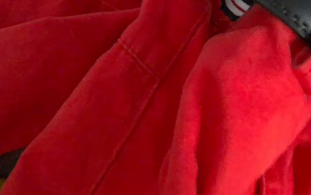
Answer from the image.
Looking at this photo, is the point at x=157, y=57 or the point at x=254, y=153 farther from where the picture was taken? Out of the point at x=157, y=57 and the point at x=254, y=153, the one further from the camera is the point at x=157, y=57.
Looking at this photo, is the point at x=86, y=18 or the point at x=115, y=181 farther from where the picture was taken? Out of the point at x=86, y=18 and the point at x=115, y=181, the one further from the camera is the point at x=86, y=18.
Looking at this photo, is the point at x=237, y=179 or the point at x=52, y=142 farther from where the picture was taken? Out of the point at x=237, y=179 and the point at x=52, y=142, the one further from the camera is the point at x=52, y=142.
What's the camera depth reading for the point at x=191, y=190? The distance between the camera and the point at x=191, y=190 comes out to 7.8 centimetres.
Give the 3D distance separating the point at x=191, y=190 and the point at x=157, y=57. From the point at x=191, y=190 to the point at x=157, y=57 it is 6.2 centimetres.
